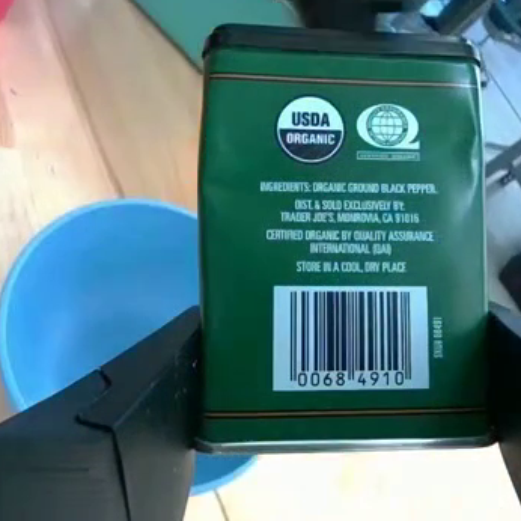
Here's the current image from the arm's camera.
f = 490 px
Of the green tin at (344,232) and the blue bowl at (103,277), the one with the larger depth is the blue bowl.
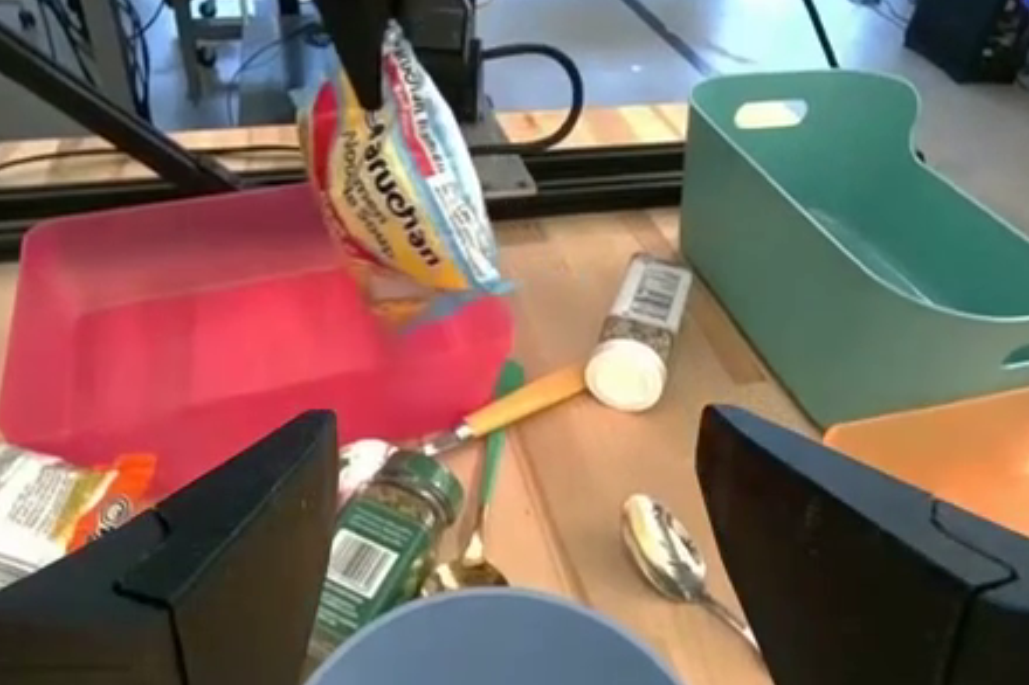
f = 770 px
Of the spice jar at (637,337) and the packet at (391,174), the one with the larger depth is the spice jar.
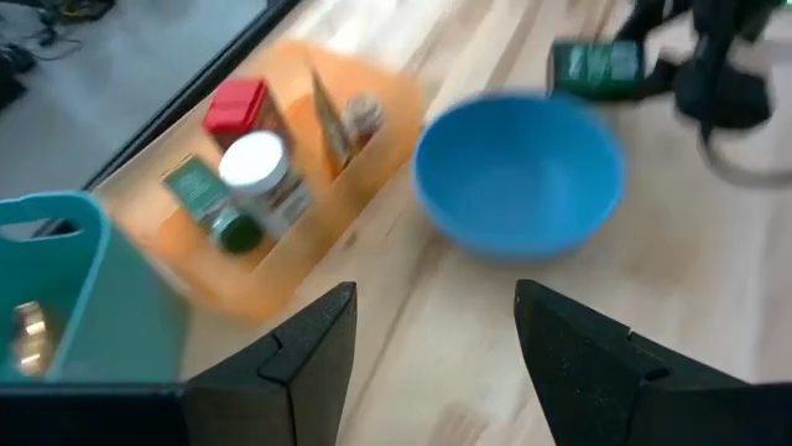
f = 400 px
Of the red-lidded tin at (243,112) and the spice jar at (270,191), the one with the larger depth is the red-lidded tin.
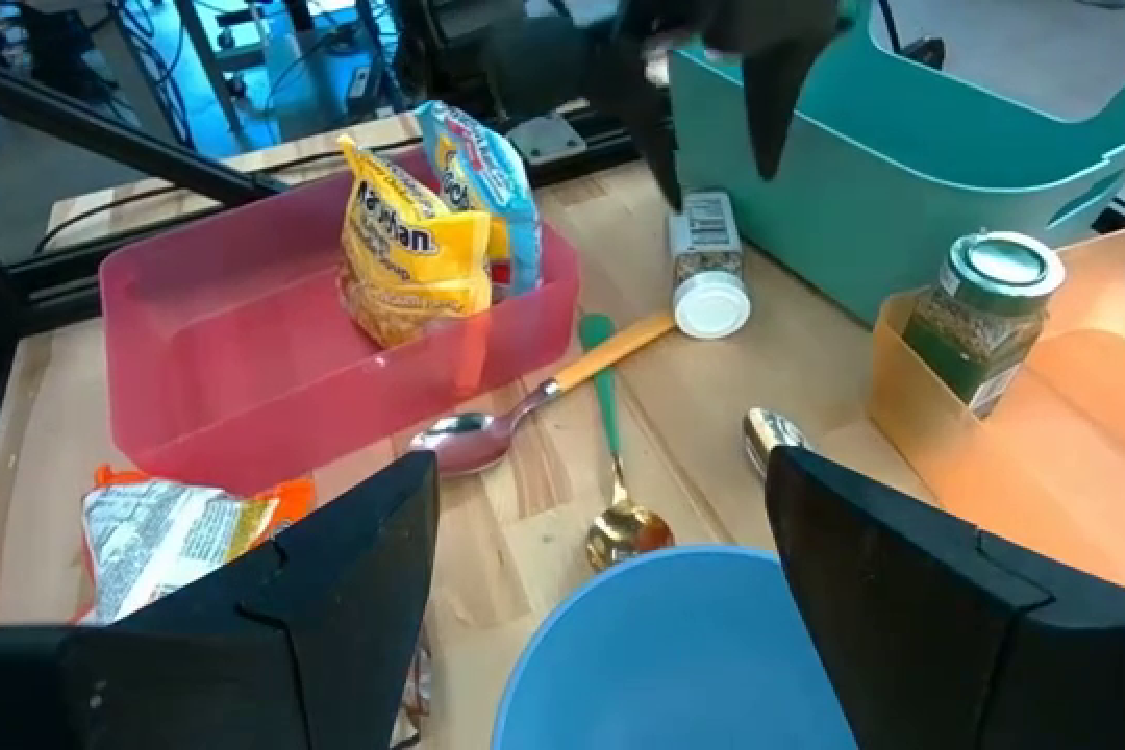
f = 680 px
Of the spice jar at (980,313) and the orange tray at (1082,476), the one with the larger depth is the orange tray.
